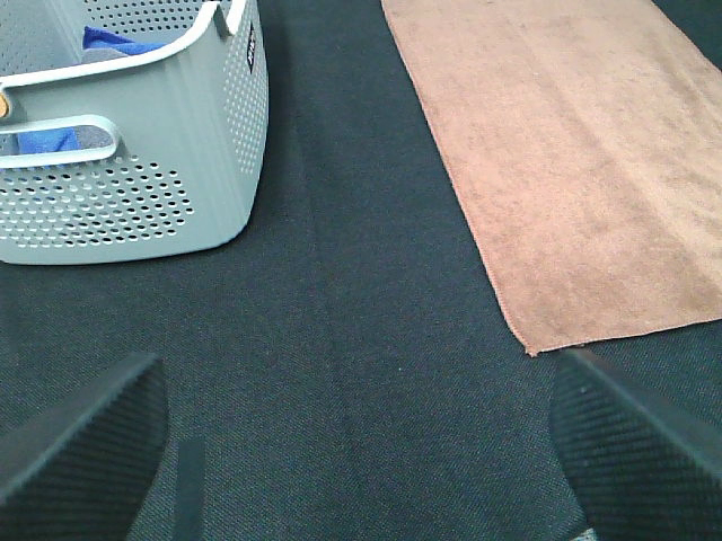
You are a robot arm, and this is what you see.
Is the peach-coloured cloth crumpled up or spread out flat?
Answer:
Spread out flat
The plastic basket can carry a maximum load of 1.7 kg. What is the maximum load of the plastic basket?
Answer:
1.7 kg
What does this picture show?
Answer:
A grey plastic basket with some blue and grey items in it and a peach-coloured cloth on a dark fabric-like surface, with two dark gripper fingers in the foreground.
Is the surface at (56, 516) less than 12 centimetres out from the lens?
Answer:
Yep.
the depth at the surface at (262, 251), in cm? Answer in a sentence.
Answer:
The range from the camera to the surface at (262, 251) is 47.8 centimetres.
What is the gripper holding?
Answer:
Nothing
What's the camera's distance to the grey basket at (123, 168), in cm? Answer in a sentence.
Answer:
Looking through the camera, the grey basket at (123, 168) is about 39.3 centimetres away.
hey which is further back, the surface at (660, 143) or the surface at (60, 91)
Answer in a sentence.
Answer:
Comparing how far the surface at (660, 143) and the surface at (60, 91) are from the camera, the farther is the surface at (660, 143).
